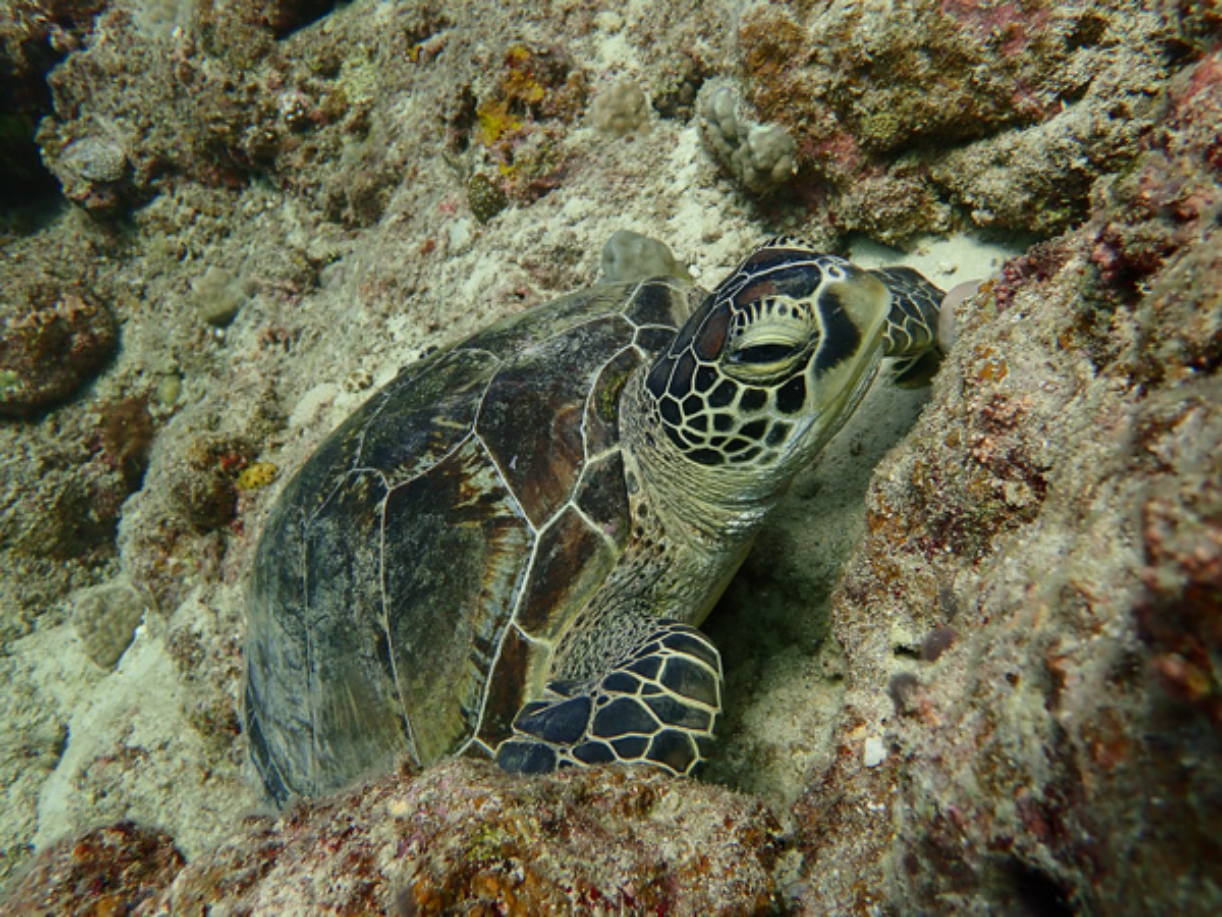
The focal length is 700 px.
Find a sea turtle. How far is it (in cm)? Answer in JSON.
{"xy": [557, 524], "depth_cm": 37.2}
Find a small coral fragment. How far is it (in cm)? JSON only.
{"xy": [744, 139], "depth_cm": 46.5}
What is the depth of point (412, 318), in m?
0.66
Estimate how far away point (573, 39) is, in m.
0.61
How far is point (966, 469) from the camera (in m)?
0.26
